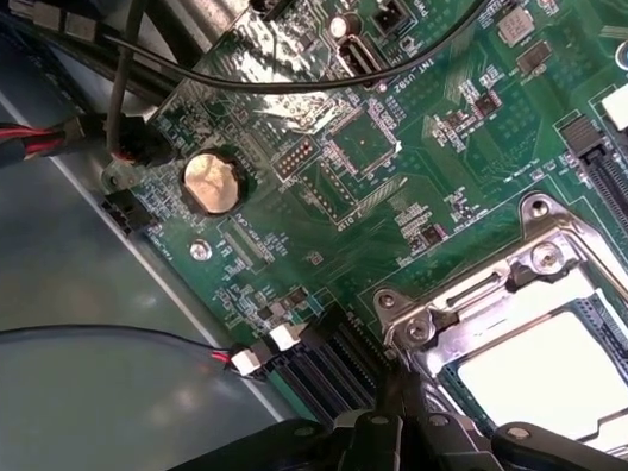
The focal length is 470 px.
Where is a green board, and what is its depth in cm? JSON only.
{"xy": [375, 148], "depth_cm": 14.1}
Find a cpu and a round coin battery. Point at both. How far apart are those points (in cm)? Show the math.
Cpu: at (552, 368), depth ≈ 14.4 cm
Round coin battery: at (209, 181), depth ≈ 15.4 cm
Difference in the image plane ≈ 12.4 cm
Depth difference = 15.4 - 14.4 = 1.0 cm
Total distance = √(difference in the image plane² + depth difference²) = √(12.4² + 1.0²) = 12.4 cm
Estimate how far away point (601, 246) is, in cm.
13.3
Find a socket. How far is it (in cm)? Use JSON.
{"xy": [457, 315], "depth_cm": 14.8}
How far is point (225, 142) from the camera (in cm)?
15.4
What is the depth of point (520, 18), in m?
0.12
